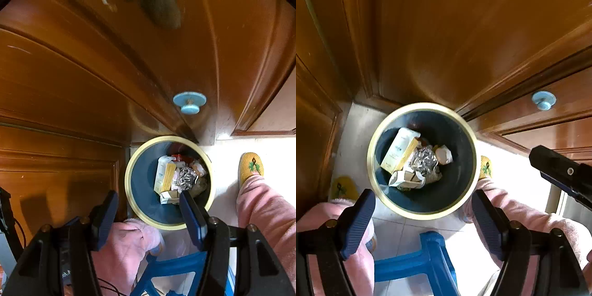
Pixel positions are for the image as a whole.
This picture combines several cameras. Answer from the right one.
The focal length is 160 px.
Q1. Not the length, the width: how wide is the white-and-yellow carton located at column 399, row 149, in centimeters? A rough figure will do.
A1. 6 centimeters.

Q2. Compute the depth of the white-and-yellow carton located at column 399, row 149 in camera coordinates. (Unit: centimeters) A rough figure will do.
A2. 42 centimeters.

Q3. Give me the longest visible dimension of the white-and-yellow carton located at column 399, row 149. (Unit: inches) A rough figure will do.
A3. 5 inches.

